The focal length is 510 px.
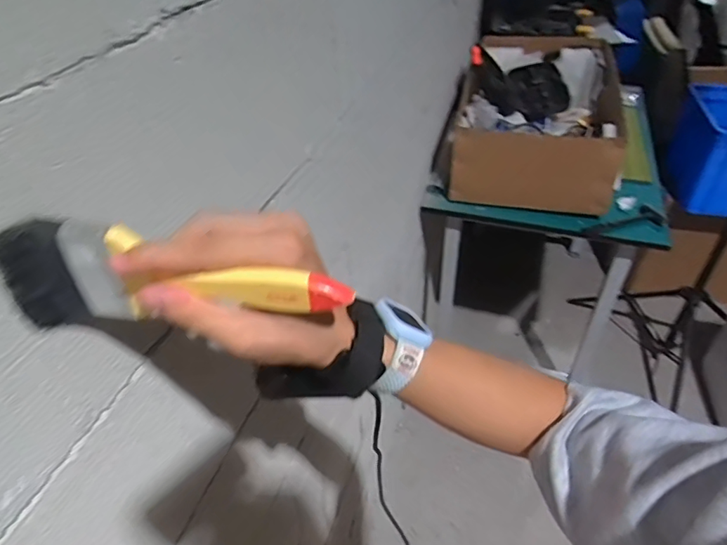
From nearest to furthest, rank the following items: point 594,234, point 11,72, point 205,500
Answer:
point 11,72 < point 205,500 < point 594,234

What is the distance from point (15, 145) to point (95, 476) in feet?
0.755

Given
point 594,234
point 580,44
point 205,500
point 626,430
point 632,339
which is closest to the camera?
point 626,430

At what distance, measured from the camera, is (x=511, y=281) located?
2039 millimetres

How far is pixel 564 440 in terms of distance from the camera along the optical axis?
1.185 feet

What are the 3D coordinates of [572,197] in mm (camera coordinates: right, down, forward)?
(490, -177, 1196)

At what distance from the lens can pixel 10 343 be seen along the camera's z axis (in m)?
0.273

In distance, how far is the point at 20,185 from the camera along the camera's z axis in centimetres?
26.1

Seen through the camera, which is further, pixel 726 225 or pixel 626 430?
pixel 726 225

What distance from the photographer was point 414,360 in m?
0.331

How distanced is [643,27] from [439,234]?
3.379ft

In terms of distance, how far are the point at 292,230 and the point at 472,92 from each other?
1305 millimetres

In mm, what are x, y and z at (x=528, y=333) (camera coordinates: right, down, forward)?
(628, 234, 1937)

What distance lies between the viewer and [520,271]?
6.690 ft

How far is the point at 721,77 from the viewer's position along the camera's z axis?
5.324 ft

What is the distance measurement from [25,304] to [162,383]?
0.150 m

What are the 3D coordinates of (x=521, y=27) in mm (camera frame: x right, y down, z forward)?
(516, -797, 1662)

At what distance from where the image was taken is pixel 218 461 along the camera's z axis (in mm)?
524

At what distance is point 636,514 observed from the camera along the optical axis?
286mm

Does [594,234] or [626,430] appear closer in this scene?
[626,430]

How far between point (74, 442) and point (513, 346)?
1.747 meters

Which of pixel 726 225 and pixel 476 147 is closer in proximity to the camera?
pixel 476 147

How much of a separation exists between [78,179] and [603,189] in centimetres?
113.3
